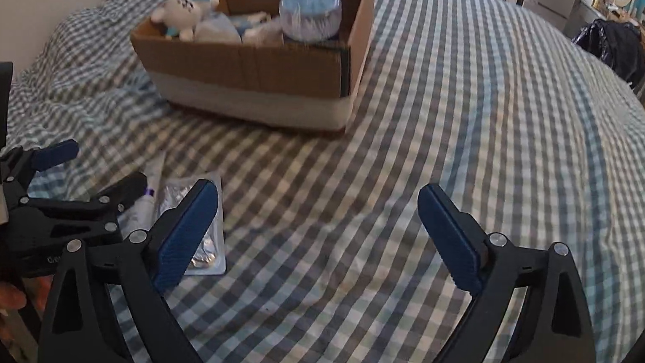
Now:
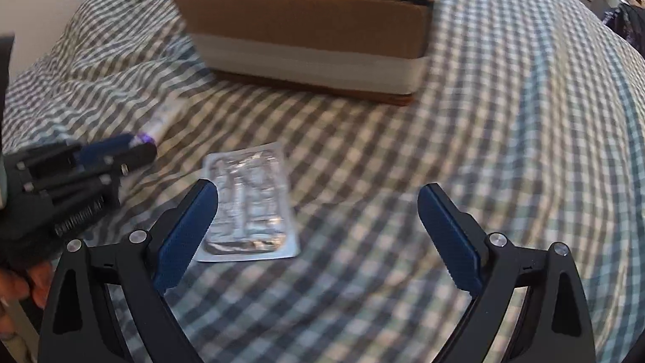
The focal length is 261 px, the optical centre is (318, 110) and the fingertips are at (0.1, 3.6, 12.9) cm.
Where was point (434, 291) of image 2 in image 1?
[347, 315]
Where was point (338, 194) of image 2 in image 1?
[267, 221]
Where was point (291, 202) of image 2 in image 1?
[224, 227]
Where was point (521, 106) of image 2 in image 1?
[460, 138]
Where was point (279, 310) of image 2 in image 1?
[208, 318]
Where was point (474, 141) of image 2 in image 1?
[402, 174]
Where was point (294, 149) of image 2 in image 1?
[231, 179]
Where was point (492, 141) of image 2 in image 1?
[422, 175]
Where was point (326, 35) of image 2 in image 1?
[253, 80]
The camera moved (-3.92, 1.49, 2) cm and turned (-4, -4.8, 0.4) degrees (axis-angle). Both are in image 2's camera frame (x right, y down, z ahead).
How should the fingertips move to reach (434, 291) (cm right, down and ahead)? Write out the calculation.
Match in image 1: (347, 315)
Lens distortion: too large to triangulate
Estimated depth ≈ 12.1 cm
Right of the camera ≈ 7.2 cm
Down from the camera ≈ 11.2 cm
From the fingertips = (right, down, depth) - fingertips = (7.2, 11.2, 12.1) - (0.1, 3.6, 12.9) = (7.1, 7.6, -0.8) cm
If I closed now, would that point be between the fingertips? no
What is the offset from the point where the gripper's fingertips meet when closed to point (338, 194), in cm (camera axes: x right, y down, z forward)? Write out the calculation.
Match in image 1: (267, 221)
Lens distortion: too large to triangulate
Estimated depth ≈ 18.7 cm
Right of the camera ≈ 1.5 cm
Down from the camera ≈ 6.3 cm
From the fingertips = (right, down, depth) - fingertips = (1.5, 6.3, 18.7) - (0.1, 3.6, 12.9) = (1.4, 2.7, 5.8) cm
If I closed now, would that point be between the fingertips? no
